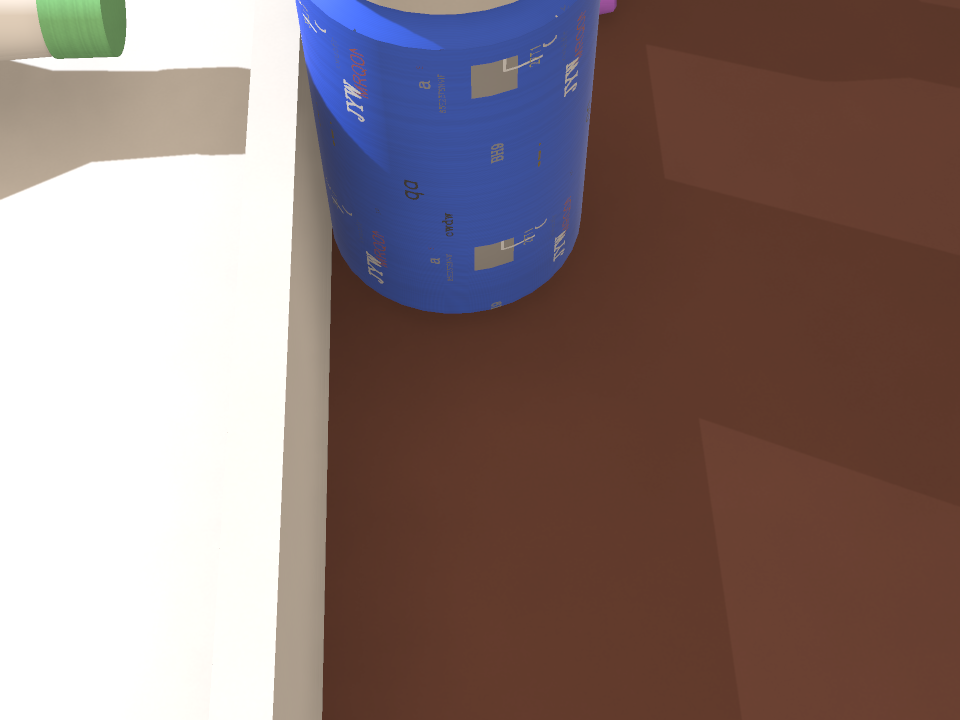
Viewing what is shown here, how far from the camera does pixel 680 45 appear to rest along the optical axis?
41.6 centimetres

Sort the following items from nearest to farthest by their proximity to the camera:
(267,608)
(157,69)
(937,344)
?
(267,608)
(937,344)
(157,69)

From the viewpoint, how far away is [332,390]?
35.3 centimetres

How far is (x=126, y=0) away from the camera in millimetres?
424

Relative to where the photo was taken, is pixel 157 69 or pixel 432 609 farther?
pixel 157 69

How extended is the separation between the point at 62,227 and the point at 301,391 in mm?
123

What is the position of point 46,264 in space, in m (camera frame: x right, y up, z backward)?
(-0.118, 0.026, -0.371)

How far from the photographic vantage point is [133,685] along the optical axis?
31.0 cm

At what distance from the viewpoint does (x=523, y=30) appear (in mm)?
278

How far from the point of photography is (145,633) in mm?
316

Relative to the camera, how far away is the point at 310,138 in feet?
1.087

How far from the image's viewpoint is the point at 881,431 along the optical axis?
0.346 metres

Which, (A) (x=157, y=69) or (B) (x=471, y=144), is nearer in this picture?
(B) (x=471, y=144)

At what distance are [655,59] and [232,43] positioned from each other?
128mm

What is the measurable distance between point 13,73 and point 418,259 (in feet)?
0.505

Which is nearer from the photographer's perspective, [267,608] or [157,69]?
[267,608]

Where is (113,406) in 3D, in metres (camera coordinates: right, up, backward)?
(-0.093, -0.012, -0.348)

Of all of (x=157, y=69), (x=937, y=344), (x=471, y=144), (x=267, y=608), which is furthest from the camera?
(x=157, y=69)

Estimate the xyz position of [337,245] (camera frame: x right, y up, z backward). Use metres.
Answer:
(-0.038, 0.031, -0.370)

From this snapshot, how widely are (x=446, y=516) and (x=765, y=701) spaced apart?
86mm

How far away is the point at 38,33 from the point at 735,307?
0.202 meters

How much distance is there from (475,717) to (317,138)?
148mm

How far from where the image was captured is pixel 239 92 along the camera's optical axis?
0.404 meters
